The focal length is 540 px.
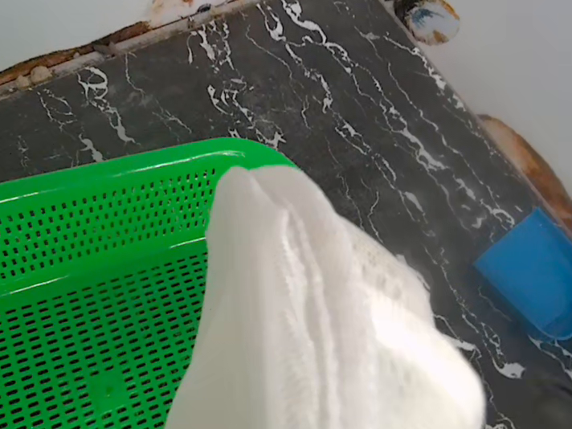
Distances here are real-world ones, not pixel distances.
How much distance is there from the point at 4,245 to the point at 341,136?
353mm

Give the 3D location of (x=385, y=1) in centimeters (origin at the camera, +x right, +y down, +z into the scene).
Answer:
(14.1, -28.1, 78.9)

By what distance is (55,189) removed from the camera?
377 millimetres

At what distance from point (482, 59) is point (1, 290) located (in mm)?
596

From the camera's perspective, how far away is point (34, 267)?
0.420m

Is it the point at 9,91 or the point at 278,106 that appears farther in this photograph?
the point at 278,106

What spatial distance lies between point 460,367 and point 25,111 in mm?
494

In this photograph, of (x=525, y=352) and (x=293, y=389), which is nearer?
(x=293, y=389)

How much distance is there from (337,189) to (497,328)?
211 millimetres

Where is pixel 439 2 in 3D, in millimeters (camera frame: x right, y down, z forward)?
(197, -252, 713)

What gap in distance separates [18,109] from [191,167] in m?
0.202

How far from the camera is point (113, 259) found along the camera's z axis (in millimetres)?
453

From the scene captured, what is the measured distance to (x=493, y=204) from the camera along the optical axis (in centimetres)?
61.7

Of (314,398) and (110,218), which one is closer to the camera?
(314,398)

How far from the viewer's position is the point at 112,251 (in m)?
0.449

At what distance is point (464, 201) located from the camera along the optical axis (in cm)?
60.8

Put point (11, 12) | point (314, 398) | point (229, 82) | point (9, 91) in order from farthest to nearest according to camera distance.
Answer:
point (229, 82) > point (9, 91) > point (11, 12) > point (314, 398)

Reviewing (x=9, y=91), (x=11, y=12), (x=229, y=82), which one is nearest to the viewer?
(x=11, y=12)

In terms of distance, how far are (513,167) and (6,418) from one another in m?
0.581

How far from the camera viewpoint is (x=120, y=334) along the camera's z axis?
1.424ft

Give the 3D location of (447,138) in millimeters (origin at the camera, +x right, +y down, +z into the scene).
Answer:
(189, -82, 642)

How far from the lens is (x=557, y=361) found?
546mm

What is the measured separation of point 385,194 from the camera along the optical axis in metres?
0.582
